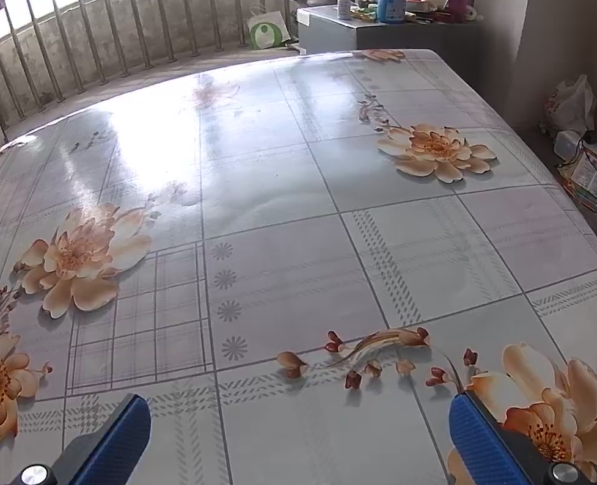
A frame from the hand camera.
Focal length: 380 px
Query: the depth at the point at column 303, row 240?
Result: about 10.5 inches
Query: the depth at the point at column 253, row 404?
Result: about 7.3 inches
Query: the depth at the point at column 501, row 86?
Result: about 47.8 inches
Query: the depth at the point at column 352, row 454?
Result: about 6.4 inches
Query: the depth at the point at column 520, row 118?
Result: about 50.5 inches
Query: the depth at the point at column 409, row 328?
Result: about 8.3 inches
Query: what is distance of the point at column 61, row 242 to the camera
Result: about 11.2 inches
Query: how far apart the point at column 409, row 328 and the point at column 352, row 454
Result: about 3.2 inches
